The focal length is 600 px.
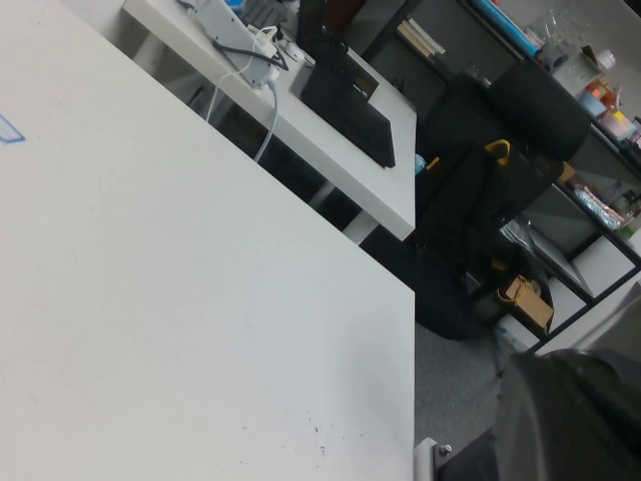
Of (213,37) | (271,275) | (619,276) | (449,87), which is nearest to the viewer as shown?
(271,275)

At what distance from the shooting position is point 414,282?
1135 mm

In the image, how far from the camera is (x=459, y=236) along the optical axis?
120.2 centimetres

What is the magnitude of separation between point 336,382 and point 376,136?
0.470 meters

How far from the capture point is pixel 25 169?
361 millimetres

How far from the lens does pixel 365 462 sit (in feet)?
1.264

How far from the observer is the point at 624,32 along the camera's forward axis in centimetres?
143.8

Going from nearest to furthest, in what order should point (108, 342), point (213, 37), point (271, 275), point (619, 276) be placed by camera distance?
point (108, 342), point (271, 275), point (213, 37), point (619, 276)

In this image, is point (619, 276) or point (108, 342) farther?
point (619, 276)

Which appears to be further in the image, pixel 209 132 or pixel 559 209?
pixel 559 209

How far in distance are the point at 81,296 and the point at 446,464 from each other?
0.232 meters

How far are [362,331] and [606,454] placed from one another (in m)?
0.411

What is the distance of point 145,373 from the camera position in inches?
12.61

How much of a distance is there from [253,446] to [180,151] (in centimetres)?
25.2

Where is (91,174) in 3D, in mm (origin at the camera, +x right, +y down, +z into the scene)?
(-145, -48, 397)

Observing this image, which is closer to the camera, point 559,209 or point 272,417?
point 272,417

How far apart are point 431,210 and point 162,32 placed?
704 mm

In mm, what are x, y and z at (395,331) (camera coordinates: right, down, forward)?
(70, 71, 520)

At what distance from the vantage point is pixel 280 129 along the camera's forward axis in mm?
679

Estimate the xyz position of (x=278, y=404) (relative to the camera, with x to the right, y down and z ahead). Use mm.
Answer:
(-21, 95, 369)

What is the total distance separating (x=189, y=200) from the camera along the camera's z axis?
451 mm

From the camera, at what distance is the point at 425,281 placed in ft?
3.828

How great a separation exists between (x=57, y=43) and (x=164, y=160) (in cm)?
12.5
